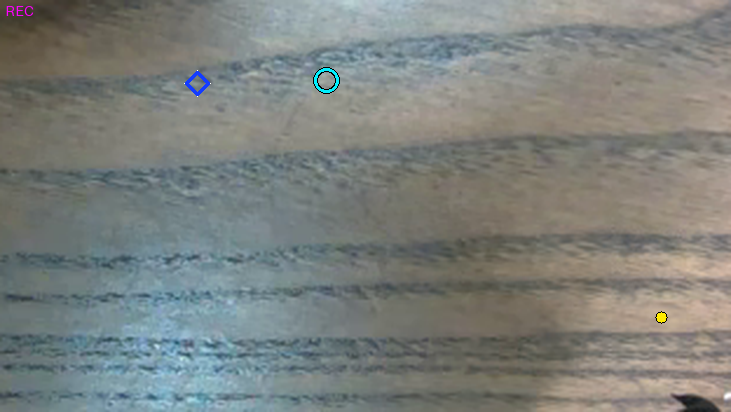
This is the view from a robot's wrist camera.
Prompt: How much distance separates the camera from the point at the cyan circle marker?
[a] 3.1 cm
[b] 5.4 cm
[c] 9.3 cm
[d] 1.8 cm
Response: c

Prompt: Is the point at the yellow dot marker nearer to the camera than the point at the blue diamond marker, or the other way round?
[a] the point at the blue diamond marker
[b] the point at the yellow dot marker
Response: a

